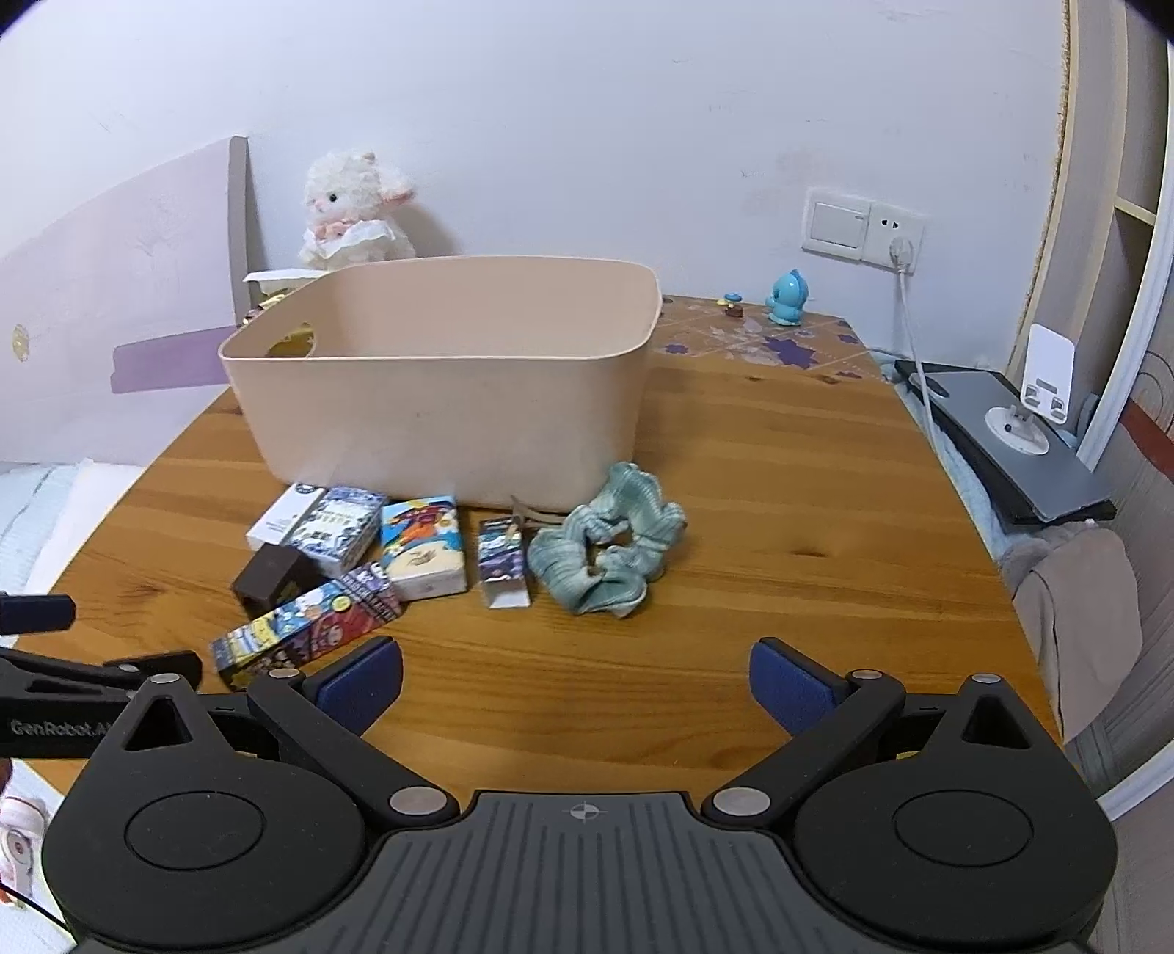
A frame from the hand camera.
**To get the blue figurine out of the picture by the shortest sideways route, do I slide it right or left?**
right

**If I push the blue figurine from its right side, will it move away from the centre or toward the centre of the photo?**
toward the centre

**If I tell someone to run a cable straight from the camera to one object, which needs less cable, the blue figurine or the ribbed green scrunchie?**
the ribbed green scrunchie

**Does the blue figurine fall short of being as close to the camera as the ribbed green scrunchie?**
yes

